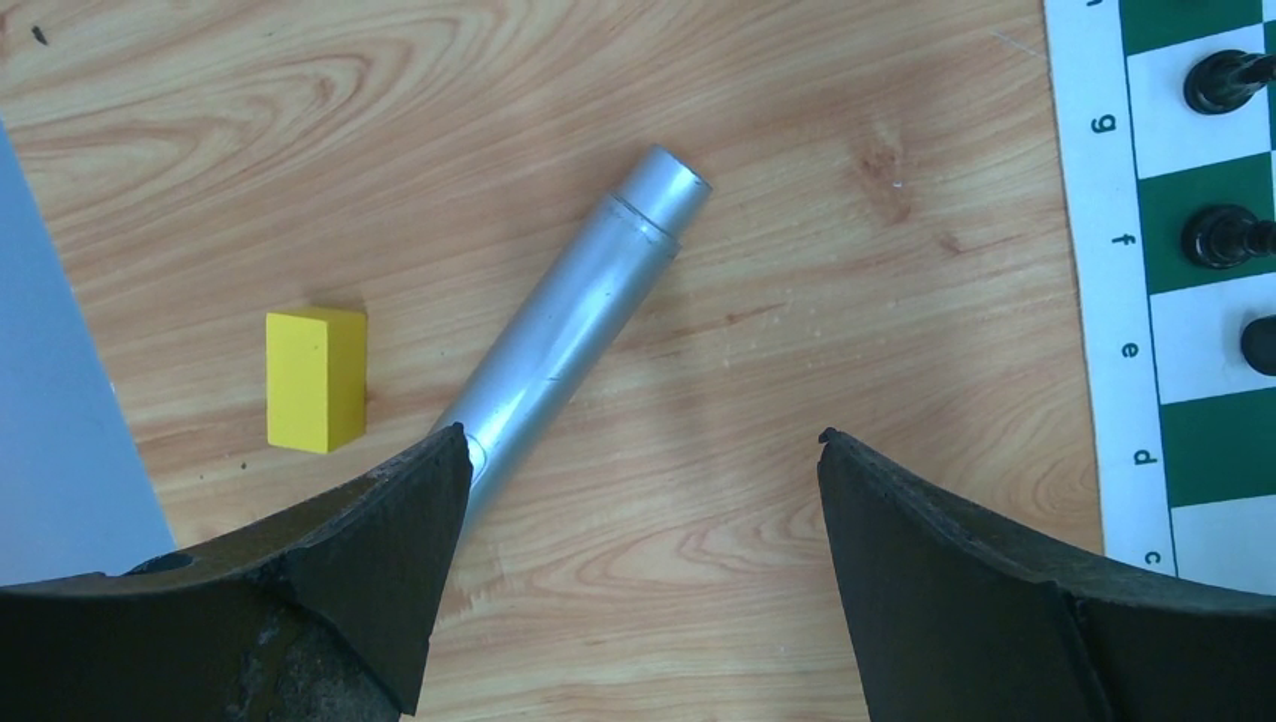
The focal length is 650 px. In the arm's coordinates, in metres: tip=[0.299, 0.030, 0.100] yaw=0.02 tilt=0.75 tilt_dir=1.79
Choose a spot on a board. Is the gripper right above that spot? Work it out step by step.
Board: pixel (1162, 161)
Going straight down, the gripper lands at: (687, 376)
Error right in the picture ≈ 0.147 m
Error up in the picture ≈ 0.074 m
Picture right, in the arm's axes = (cos(yaw), sin(yaw)) = (cos(0.02), sin(0.02)) = (1.000, 0.020)
Picture up, in the arm's axes = (-sin(yaw), cos(yaw)) = (-0.020, 1.000)
Move = error right · picture right + error up · picture up = 0.147 · (1.000, 0.020) + 0.074 · (-0.020, 1.000) = (0.146, 0.077) m
New position = tip + move = (0.299, 0.030) + (0.146, 0.077) = (0.445, 0.107) m
Length of the move = √(0.146² + 0.077²) = 0.165 m
Lined up (within 0.02 m)? 0.165 ≥ 0.02, so no
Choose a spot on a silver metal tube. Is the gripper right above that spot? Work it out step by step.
Silver metal tube: pixel (599, 279)
Going straight down, the gripper lands at: (687, 376)
Error right in the picture ≈ -0.025 m
Error up in the picture ≈ 0.036 m
Picture right, in the arm's axes = (cos(yaw), sin(yaw)) = (cos(0.02), sin(0.02)) = (1.000, 0.020)
Picture up, in the arm's axes = (-sin(yaw), cos(yaw)) = (-0.020, 1.000)
Move = error right · picture right + error up · picture up = -0.025 · (1.000, 0.020) + 0.036 · (-0.020, 1.000) = (-0.026, 0.035) m
New position = tip + move = (0.299, 0.030) + (-0.026, 0.035) = (0.273, 0.065) m
Length of the move = √((-0.026)² + 0.035²) = 0.044 m
Lined up (within 0.02 m)? 0.044 ≥ 0.02, so no
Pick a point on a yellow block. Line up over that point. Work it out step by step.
Yellow block: pixel (316, 337)
Going straight down, the gripper lands at: (687, 376)
Error right in the picture ≈ -0.129 m
Error up in the picture ≈ 0.013 m
Picture right, in the arm's axes = (cos(yaw), sin(yaw)) = (cos(0.02), sin(0.02)) = (1.000, 0.020)
Picture up, in the arm's axes = (-sin(yaw), cos(yaw)) = (-0.020, 1.000)
Move = error right · picture right + error up · picture up = -0.129 · (1.000, 0.020) + 0.013 · (-0.020, 1.000) = (-0.129, 0.010) m
New position = tip + move = (0.299, 0.030) + (-0.129, 0.010) = (0.170, 0.040) m
Length of the move = √((-0.129)² + 0.010²) = 0.129 m
Lined up before moving (within 0.02 m)? 0.129 ≥ 0.02, so no
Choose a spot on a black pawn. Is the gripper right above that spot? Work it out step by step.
Black pawn: pixel (1234, 74)
Going straight down, the gripper lands at: (687, 376)
Error right in the picture ≈ 0.155 m
Error up in the picture ≈ 0.096 m
Picture right, in the arm's axes = (cos(yaw), sin(yaw)) = (cos(0.02), sin(0.02)) = (1.000, 0.020)
Picture up, in the arm's axes = (-sin(yaw), cos(yaw)) = (-0.020, 1.000)
Move = error right · picture right + error up · picture up = 0.155 · (1.000, 0.020) + 0.096 · (-0.020, 1.000) = (0.153, 0.099) m
New position = tip + move = (0.299, 0.030) + (0.153, 0.099) = (0.452, 0.129) m
Length of the move = √(0.153² + 0.099²) = 0.182 m
Lined up (within 0.02 m)? 0.182 ≥ 0.02, so no
